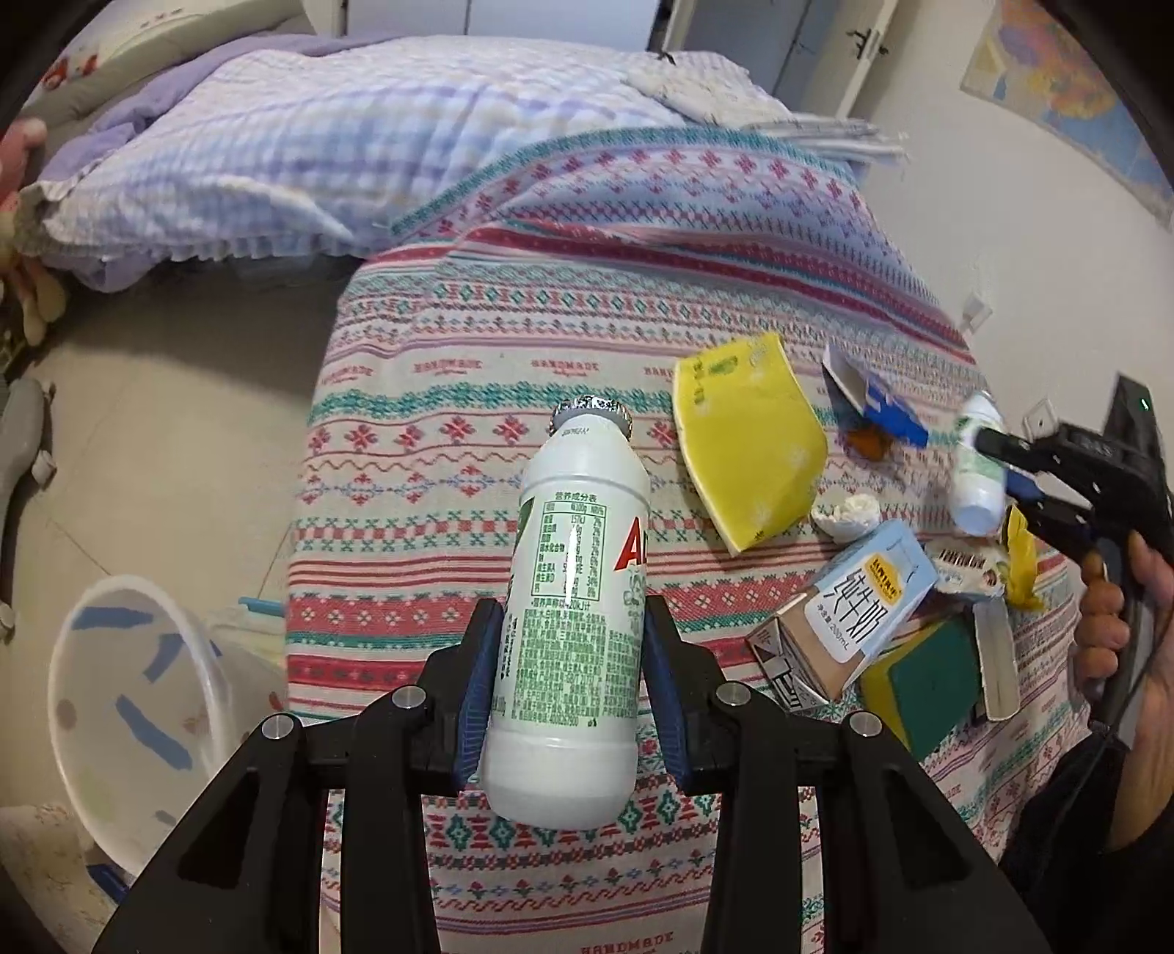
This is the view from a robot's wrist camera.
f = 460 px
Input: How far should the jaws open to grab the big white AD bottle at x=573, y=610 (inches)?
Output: I'd estimate 1.2 inches.
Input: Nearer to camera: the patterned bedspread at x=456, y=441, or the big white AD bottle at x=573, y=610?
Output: The big white AD bottle.
